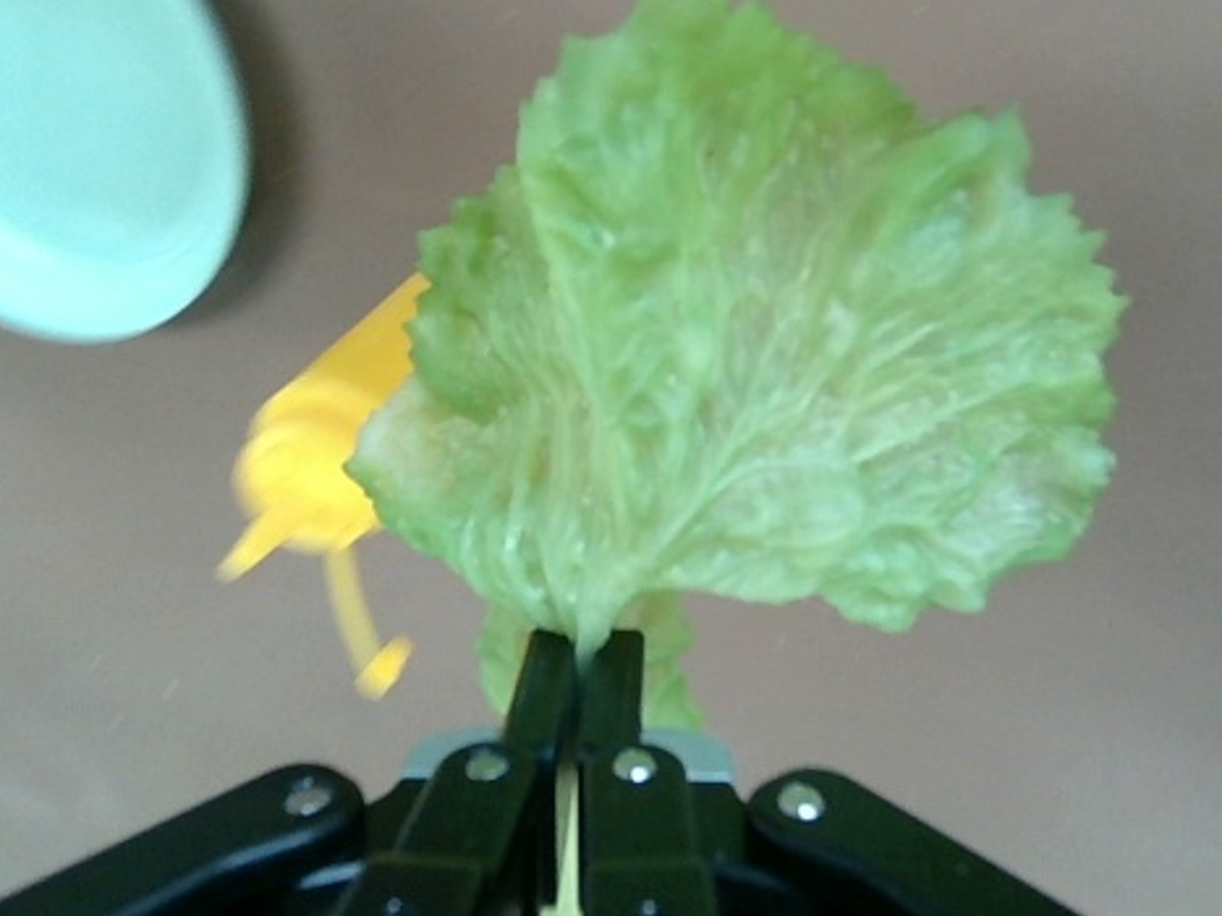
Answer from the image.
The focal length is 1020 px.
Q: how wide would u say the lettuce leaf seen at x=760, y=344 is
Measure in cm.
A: 10.5 cm
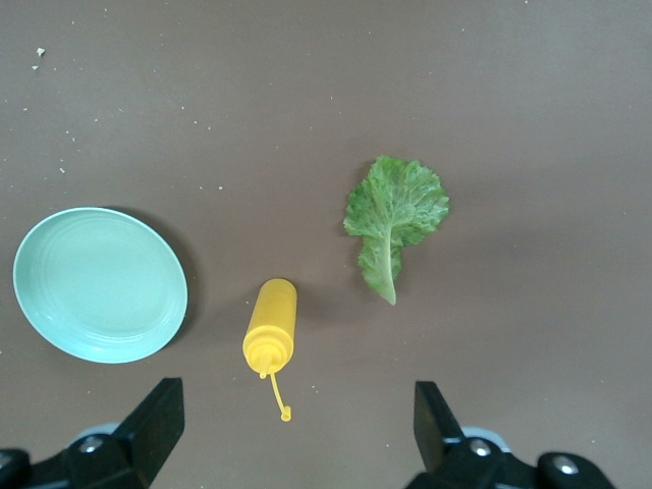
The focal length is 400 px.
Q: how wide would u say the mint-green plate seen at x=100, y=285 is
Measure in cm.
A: 19.8 cm
